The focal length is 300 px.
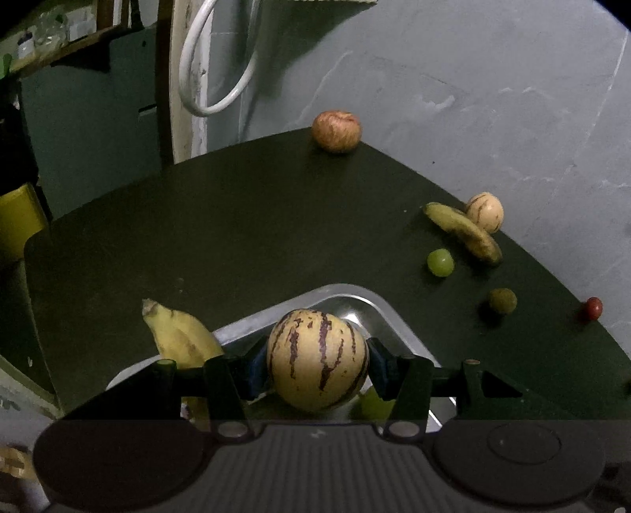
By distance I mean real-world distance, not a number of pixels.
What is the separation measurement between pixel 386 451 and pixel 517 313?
0.920 ft

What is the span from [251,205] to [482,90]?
32.1 centimetres

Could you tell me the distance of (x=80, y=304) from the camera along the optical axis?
16.7cm

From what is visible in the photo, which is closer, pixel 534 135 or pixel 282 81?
pixel 534 135

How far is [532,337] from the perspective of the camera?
237 millimetres

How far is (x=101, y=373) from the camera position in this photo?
14.4cm

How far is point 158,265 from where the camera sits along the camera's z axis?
207mm

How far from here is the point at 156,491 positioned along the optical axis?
0.04 metres

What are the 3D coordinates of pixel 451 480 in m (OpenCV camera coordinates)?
(0.024, 0.038, 0.040)

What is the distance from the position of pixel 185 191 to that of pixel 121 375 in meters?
0.20

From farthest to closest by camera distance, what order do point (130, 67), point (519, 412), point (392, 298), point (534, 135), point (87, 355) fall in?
point (130, 67), point (534, 135), point (392, 298), point (87, 355), point (519, 412)

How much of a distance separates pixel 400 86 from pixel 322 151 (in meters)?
0.15

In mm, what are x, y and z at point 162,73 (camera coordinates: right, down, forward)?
(-342, -434, 456)

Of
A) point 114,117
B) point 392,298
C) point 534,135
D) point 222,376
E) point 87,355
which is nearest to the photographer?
point 222,376

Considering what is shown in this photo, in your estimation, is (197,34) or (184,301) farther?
(197,34)

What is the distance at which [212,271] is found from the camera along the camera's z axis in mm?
216

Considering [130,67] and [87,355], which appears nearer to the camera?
[87,355]

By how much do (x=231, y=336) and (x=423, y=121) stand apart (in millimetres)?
373

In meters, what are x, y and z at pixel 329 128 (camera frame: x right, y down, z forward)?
(0.012, -0.187, 0.344)

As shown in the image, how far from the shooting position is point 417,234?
299 mm

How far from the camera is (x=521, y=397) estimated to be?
0.06 meters

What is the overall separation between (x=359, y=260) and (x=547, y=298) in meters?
0.26

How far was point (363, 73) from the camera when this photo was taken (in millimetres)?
369
